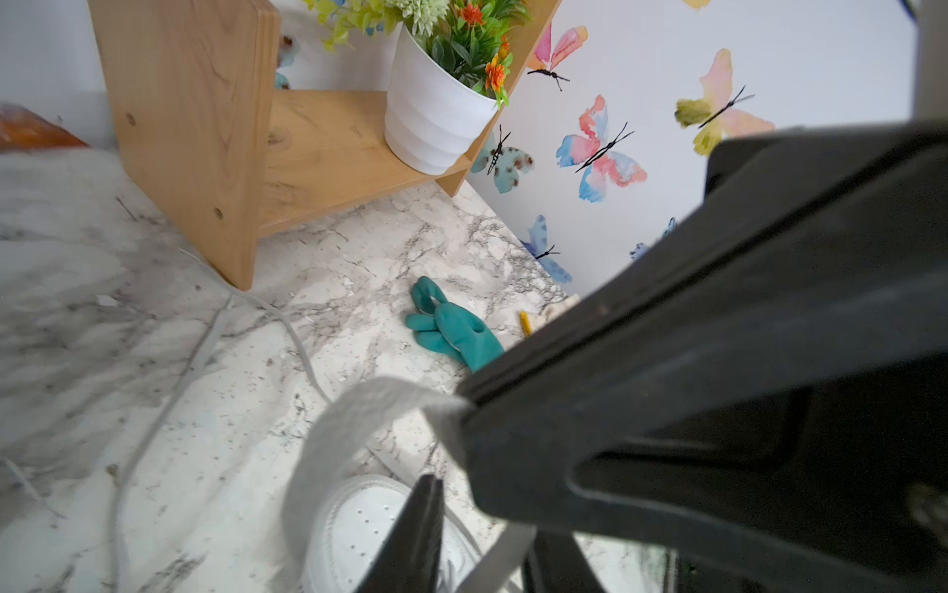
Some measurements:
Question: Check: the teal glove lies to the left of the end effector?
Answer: yes

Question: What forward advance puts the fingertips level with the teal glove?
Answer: I'd say 24.9 cm.

